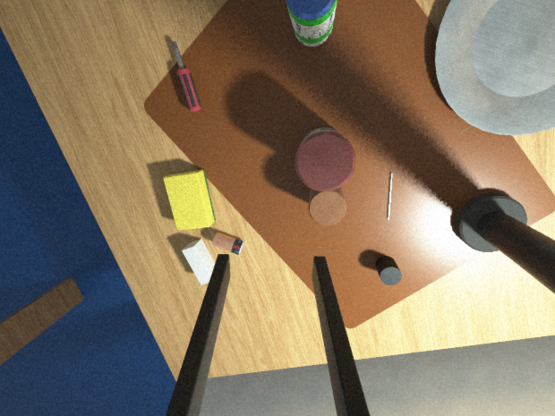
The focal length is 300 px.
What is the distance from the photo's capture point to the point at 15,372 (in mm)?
1883

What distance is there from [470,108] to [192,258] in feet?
1.575

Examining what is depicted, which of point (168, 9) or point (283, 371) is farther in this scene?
point (283, 371)

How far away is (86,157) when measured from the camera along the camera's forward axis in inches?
20.64

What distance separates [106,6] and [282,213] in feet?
1.355

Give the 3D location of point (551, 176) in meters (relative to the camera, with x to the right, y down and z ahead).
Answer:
(0.392, -0.043, 0.443)

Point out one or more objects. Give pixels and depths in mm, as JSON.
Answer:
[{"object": "sponge", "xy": [190, 199], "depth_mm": 486}, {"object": "screwdriver", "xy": [186, 82], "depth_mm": 446}, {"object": "cylinder", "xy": [327, 207], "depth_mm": 414}, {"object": "battery", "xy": [227, 242], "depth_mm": 512}, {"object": "can", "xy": [325, 159], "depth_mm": 366}]

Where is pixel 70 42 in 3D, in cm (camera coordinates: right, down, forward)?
(-32.9, -26.1, 47.1)

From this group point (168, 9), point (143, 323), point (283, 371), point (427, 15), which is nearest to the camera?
point (427, 15)

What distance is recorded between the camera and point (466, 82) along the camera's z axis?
41.3 centimetres

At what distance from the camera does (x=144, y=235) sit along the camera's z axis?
0.556 m

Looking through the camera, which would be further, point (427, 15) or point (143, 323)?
point (143, 323)

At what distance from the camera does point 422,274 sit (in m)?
0.509

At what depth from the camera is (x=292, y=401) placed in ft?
2.130

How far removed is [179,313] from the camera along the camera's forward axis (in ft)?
1.968

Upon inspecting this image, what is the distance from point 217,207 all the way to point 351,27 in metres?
0.336

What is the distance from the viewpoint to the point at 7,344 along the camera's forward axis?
121.2cm

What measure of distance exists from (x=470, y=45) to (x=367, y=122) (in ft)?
0.501
